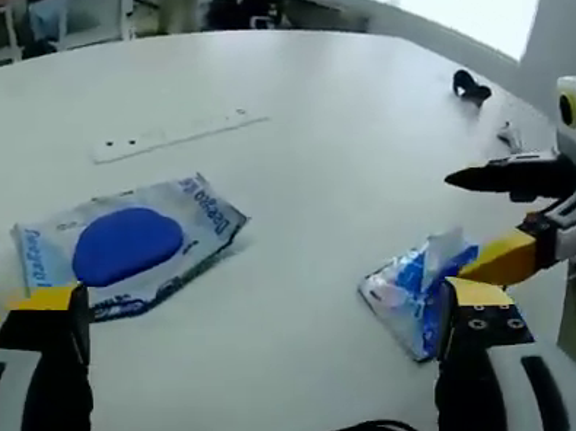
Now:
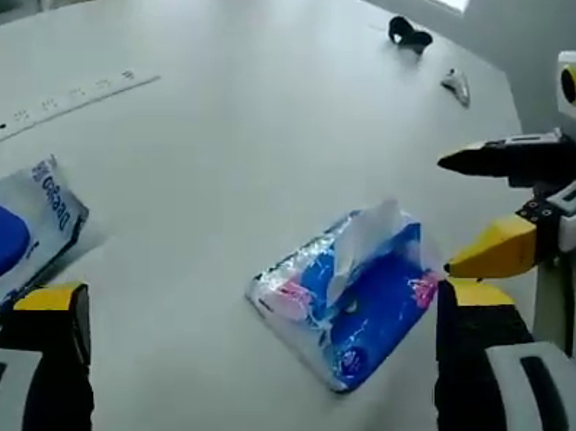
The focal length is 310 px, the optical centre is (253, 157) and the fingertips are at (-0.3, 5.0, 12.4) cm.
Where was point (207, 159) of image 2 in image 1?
[321, 190]
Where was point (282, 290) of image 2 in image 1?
[386, 285]
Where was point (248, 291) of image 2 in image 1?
[360, 286]
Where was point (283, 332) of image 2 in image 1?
[385, 317]
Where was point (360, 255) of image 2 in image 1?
[437, 267]
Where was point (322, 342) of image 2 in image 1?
[417, 320]
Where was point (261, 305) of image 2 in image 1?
[371, 295]
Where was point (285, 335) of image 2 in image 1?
[386, 319]
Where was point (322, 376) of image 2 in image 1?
[411, 349]
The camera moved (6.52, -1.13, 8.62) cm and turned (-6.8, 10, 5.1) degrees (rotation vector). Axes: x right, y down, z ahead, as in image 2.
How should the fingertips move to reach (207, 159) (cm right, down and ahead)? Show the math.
Match in image 1: (321, 190)
Lens distortion: small
Corrected for the turn = (321, 190) rotated by (6.8, -10, -5.1) degrees = (267, 149)
Parallax in x = 267 − 207 = 60 px
Pixels from centre = 267 − 253 = 14 px
Depth = (focal length × move right − pixels from centre × move ahead) ÷ parallax = (310 × 6.52 − 14 × 8.62) ÷ 60 = (2021.2 − 120.68) ÷ 60 = 1900.52 ÷ 60 = 31.7 cm
Right of the camera = (x − centre x) × depth ÷ focal length = (207 − 253) × 31.7 ÷ 310 = -4.7 cm
Down from the camera = (y − centre y) × depth ÷ focal length = (159 − 157) × 31.7 ÷ 310 = 0.2 cm
From the fingertips = (right, down, depth) − fingertips = (-4.7, 0.2, 31.7) − (-0.3, 5.0, 12.4) = (-4.4, -4.8, 19.3) cm
Between the fingers? no
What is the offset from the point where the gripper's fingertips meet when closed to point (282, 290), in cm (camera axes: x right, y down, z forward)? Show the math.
Match in image 1: (386, 285)
Lens distortion: too large to triangulate
Estimated depth ≈ 19.8 cm
Right of the camera ≈ 2.0 cm
Down from the camera ≈ 9.2 cm
From the fingertips = (right, down, depth) − fingertips = (2.0, 9.2, 19.8) − (-0.3, 5.0, 12.4) = (2.3, 4.2, 7.4) cm
Between the fingers? no
